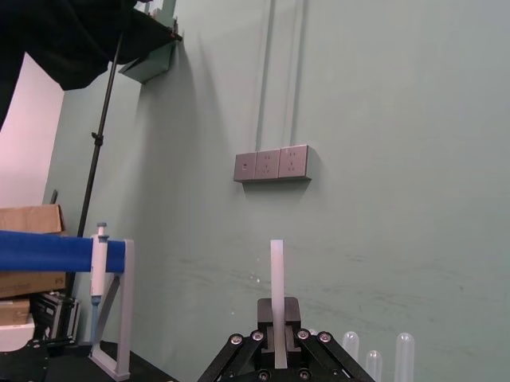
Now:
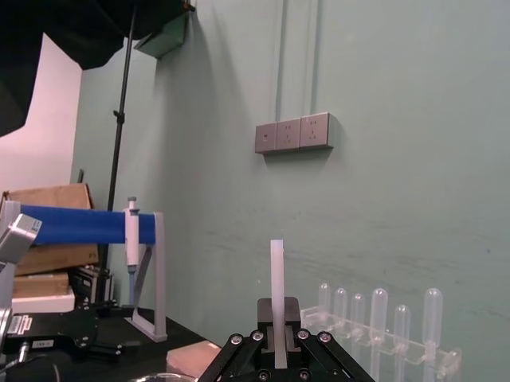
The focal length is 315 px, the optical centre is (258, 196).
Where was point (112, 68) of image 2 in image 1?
[96, 89]
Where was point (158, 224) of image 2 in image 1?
[129, 252]
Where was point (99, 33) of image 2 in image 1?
[83, 56]
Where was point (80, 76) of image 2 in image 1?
[62, 96]
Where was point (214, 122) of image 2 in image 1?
[195, 148]
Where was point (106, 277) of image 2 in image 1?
[71, 306]
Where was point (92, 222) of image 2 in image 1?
[56, 248]
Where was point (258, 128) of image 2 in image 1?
[238, 157]
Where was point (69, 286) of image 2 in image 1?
[30, 314]
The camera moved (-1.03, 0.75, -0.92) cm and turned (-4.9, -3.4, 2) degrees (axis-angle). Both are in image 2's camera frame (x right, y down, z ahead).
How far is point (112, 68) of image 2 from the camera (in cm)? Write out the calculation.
In image 1: (96, 89)
Lens distortion: small
Corrected for the turn = (96, 89) rotated by (4.9, 3.4, -2) degrees = (110, 67)
Parallax in x = 110 - 112 = -2 px, too small to triangulate
Estimated depth ≈ 209.4 cm
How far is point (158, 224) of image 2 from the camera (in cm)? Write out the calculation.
In image 1: (129, 252)
Lens distortion: small
Corrected for the turn = (129, 252) rotated by (4.9, 3.4, -2) degrees = (153, 228)
Parallax in x = 153 - 158 = -5 px, too small to triangulate
Estimated depth ≈ 73.1 cm
